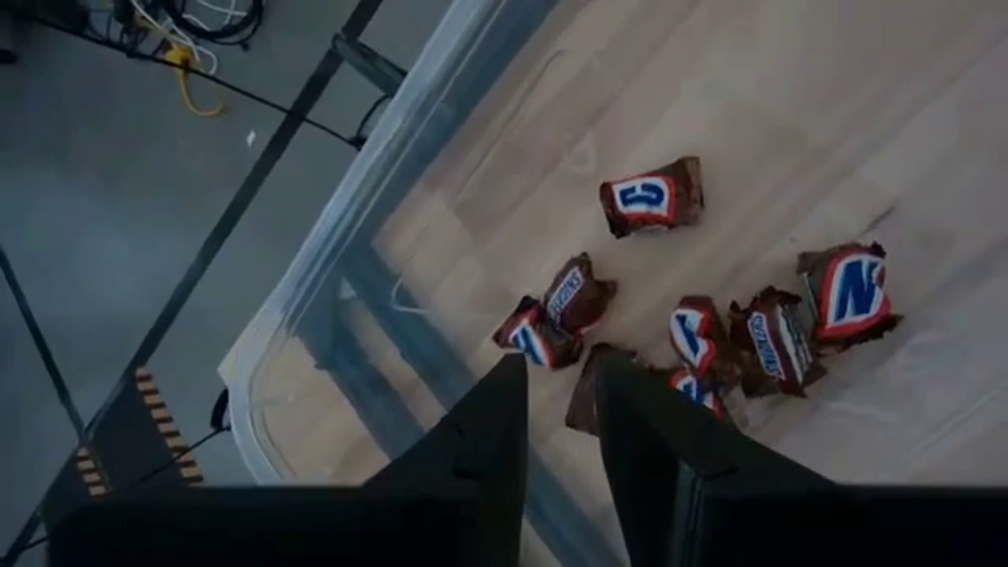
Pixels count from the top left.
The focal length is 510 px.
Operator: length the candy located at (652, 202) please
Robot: approx. 4.9 cm
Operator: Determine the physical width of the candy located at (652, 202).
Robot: approx. 2.9 cm
